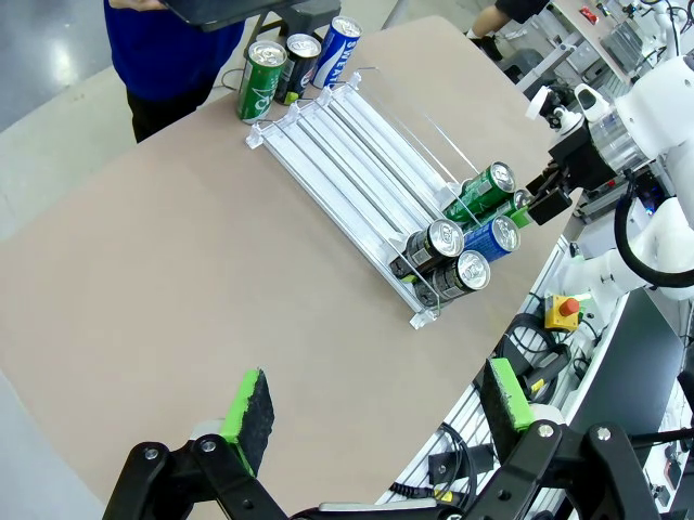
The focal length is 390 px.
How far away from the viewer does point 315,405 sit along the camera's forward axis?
481 millimetres

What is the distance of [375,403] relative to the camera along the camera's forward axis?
0.511 m

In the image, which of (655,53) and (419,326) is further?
(655,53)

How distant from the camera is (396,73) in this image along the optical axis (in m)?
0.726

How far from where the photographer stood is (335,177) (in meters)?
0.586

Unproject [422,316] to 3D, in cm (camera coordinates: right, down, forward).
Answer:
(11.1, 7.6, 56.5)

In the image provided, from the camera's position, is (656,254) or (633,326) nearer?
(656,254)

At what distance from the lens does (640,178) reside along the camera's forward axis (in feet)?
6.279

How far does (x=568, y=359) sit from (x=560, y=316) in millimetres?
106

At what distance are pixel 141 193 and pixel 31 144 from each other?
134.4 centimetres

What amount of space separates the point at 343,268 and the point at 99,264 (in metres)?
0.333

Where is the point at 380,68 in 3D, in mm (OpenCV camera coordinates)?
(67, -391, 714)

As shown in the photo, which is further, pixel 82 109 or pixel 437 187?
pixel 82 109

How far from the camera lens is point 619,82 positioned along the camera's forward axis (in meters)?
1.819

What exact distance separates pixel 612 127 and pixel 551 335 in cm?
61.7

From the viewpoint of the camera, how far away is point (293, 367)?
0.487 metres

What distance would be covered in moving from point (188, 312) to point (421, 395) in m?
0.340

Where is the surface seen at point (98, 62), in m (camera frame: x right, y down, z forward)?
(-1.187, -0.971, 1.432)

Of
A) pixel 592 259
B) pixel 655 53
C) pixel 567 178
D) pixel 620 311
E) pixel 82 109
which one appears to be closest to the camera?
pixel 567 178

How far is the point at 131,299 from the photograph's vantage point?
43.7 centimetres

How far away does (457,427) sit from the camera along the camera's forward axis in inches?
27.73

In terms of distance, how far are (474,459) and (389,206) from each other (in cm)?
51.7

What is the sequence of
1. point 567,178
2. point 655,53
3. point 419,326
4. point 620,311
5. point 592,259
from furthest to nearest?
point 655,53 > point 620,311 > point 592,259 > point 419,326 > point 567,178
